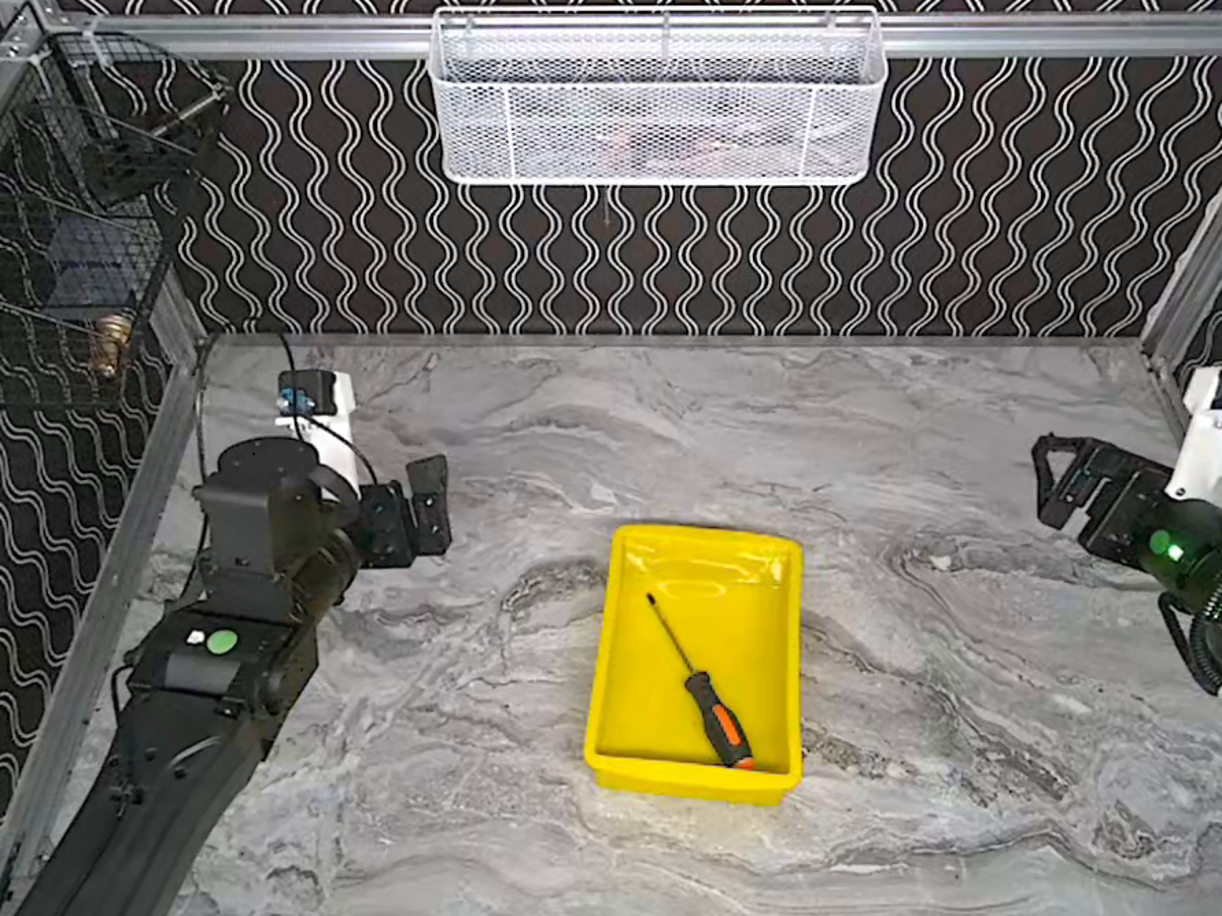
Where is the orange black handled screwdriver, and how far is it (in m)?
(726, 728), 0.895 m
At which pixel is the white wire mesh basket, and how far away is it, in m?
(700, 98), 0.616 m
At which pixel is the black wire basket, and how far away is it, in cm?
(34, 279), 95.4 cm
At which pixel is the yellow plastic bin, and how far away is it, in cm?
(734, 604), 100.7 cm
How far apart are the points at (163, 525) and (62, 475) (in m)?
0.108
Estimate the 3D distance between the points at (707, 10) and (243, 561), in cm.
68.4
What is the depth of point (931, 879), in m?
0.850
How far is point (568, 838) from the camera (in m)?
0.870
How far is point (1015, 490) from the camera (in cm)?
109.8
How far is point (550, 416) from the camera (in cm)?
115.7
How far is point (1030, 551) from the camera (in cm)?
104.7
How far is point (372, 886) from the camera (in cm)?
84.7
